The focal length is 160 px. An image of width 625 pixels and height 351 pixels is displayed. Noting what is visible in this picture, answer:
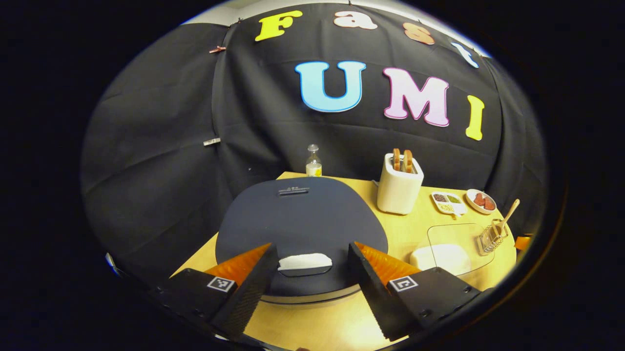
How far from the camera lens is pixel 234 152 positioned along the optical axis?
808 millimetres

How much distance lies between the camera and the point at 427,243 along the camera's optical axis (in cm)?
32.5

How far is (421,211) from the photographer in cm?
45.8

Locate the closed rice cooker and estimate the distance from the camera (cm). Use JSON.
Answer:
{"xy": [300, 229], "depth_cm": 18.0}

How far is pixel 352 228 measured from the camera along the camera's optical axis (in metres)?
0.180

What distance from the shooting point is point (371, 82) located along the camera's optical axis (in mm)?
539

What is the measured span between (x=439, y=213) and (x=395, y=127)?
18.23 inches

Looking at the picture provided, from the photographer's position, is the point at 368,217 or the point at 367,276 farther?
the point at 368,217

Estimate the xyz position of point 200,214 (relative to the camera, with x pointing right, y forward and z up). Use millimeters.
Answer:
(-638, 686, -229)

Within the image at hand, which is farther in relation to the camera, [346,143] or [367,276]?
[346,143]

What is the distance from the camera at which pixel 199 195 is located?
68.1 centimetres

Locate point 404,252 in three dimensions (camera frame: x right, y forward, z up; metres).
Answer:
(0.238, 0.316, -0.221)

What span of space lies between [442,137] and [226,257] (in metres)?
0.906

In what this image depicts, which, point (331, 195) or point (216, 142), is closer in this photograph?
point (331, 195)

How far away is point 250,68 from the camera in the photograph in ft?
1.915

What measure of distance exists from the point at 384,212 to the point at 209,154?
2.949ft

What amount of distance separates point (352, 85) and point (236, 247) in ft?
2.482

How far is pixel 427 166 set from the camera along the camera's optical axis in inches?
25.10
